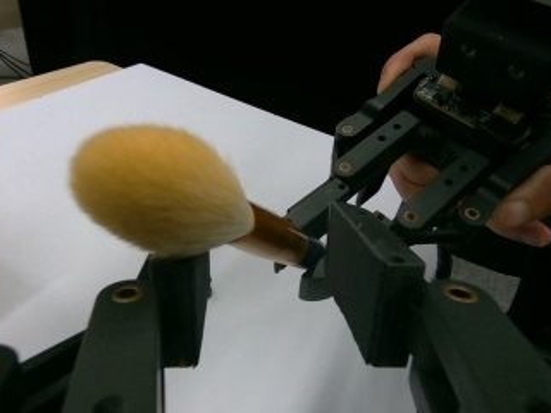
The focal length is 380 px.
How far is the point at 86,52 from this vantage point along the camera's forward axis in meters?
1.117

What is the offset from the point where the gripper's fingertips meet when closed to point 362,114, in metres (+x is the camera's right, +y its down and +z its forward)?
(0.042, -0.051, 0.066)

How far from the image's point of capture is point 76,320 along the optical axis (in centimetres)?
23.5

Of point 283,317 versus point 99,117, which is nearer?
point 283,317

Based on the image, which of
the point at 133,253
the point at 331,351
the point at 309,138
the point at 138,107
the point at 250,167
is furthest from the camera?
the point at 309,138

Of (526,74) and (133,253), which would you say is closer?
(526,74)

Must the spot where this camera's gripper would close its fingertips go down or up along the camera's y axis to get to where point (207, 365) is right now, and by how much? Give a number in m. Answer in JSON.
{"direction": "down", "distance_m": 0.095}

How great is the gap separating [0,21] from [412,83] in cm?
206.5

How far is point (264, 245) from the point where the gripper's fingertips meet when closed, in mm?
5

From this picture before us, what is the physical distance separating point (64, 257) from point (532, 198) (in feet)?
0.947

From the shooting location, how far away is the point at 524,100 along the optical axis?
0.153 metres

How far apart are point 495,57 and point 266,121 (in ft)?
1.265

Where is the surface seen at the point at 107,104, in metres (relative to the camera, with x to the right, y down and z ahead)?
(-0.214, -0.131, 0.456)

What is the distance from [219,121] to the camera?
487 mm

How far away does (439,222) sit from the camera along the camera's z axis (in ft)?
0.488

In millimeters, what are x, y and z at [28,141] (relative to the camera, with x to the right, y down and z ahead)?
(-255, -67, 361)

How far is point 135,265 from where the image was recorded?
0.280 meters

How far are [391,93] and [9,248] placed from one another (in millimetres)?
280

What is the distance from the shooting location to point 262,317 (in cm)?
27.7

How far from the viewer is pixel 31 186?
1.038ft

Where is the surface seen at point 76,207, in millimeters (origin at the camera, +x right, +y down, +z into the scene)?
(-174, 1, 312)

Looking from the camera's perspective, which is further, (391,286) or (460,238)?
(460,238)

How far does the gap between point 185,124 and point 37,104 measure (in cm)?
17.7

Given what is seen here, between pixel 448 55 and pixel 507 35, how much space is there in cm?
2.3

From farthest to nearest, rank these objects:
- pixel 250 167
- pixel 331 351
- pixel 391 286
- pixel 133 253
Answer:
pixel 250 167 → pixel 133 253 → pixel 331 351 → pixel 391 286

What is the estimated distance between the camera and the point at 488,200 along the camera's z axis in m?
0.148

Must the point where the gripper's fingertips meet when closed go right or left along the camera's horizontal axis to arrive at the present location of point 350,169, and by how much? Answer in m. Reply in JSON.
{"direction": "right", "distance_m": 0.033}
